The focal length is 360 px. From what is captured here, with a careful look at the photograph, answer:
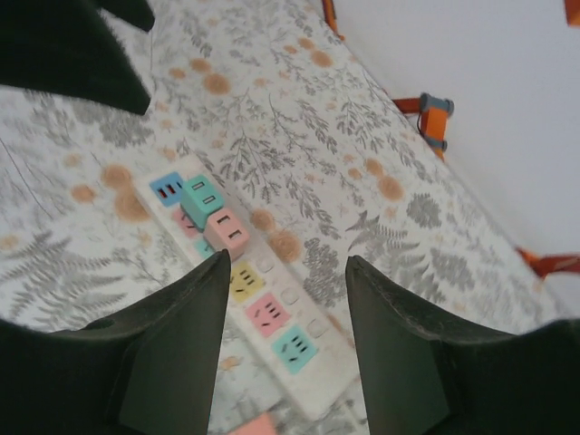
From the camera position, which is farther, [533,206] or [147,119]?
[533,206]

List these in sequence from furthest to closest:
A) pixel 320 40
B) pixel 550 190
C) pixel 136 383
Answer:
1. pixel 320 40
2. pixel 550 190
3. pixel 136 383

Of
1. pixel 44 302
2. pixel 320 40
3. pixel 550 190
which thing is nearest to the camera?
pixel 44 302

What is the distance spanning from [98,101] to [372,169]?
0.409 meters

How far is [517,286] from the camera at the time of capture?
0.508 metres

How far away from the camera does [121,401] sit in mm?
61

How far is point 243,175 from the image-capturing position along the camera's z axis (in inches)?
17.94

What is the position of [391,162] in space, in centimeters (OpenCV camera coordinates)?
(15.2, -8.2, 54.6)

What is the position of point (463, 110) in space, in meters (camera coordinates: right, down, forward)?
(0.269, -0.166, 0.555)

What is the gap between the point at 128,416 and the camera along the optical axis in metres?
0.064

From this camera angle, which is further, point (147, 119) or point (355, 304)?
point (147, 119)

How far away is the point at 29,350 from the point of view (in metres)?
0.041

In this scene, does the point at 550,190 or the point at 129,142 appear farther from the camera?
the point at 550,190

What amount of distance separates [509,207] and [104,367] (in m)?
0.627

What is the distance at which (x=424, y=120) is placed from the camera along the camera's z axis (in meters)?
0.615

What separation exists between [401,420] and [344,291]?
13.82 inches

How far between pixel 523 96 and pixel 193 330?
21.65 inches

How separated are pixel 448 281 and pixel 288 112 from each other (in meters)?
0.327

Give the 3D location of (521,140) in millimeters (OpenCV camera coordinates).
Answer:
(327, -108, 503)

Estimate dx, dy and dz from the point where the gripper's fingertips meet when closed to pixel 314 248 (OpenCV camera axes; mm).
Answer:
(30, 21, 289)

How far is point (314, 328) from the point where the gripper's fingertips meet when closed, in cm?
23.2

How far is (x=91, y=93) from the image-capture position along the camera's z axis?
0.177m

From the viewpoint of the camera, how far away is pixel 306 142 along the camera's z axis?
51.4 cm

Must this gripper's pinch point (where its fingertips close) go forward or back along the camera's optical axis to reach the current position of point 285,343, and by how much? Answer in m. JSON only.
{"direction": "forward", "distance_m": 0.195}

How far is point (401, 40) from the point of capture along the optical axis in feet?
1.948

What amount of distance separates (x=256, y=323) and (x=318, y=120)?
1.070 ft

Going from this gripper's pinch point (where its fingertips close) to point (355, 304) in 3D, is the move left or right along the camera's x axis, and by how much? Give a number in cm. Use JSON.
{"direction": "right", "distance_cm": 2.4}
